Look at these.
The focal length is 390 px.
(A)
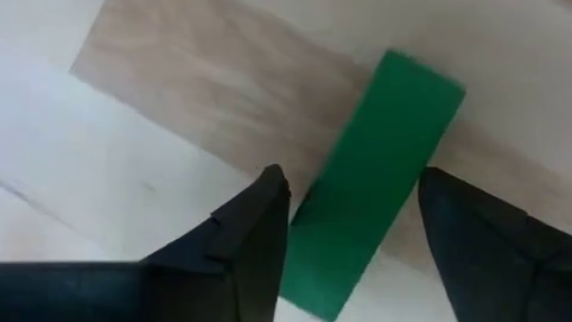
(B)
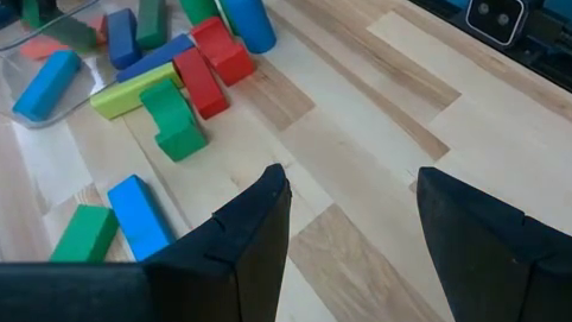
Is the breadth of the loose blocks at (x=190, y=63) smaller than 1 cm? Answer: No
